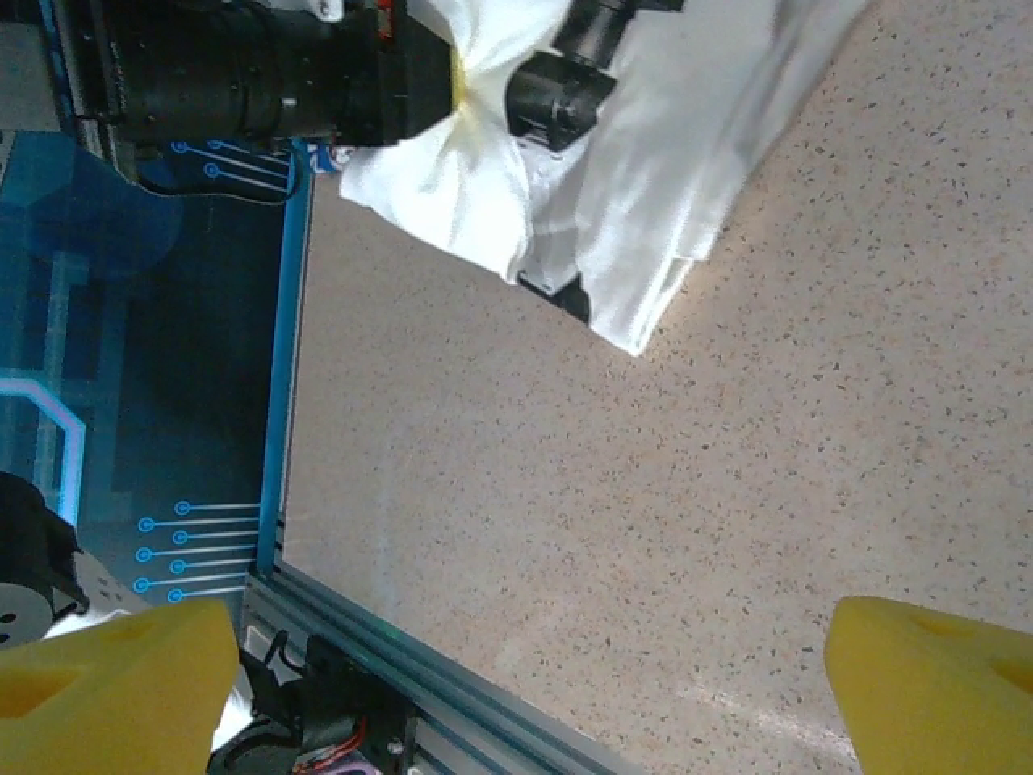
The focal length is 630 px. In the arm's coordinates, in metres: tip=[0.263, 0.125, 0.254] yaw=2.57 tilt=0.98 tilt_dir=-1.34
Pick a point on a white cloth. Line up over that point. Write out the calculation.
White cloth: pixel (622, 210)
Where the gripper would land: (963, 539)
Offset right in the image ≈ -0.145 m
Offset up in the image ≈ 0.185 m
Image right, in the arm's axes = (cos(yaw), sin(yaw)) = (cos(2.57), sin(2.57)) = (-0.841, 0.541)
Image up, in the arm's axes = (-sin(yaw), cos(yaw)) = (-0.541, -0.841)
Move = offset right · image right + offset up · image up = -0.145 · (-0.841, 0.541) + 0.185 · (-0.541, -0.841) = (0.022, -0.234) m
New position = tip + move = (0.263, 0.125) + (0.022, -0.234) = (0.285, -0.109) m
Distance to move = √(0.022² + (-0.234)²) = 0.235 m
Lined up before moving (within 0.02 m)? 0.235 ≥ 0.02, so no
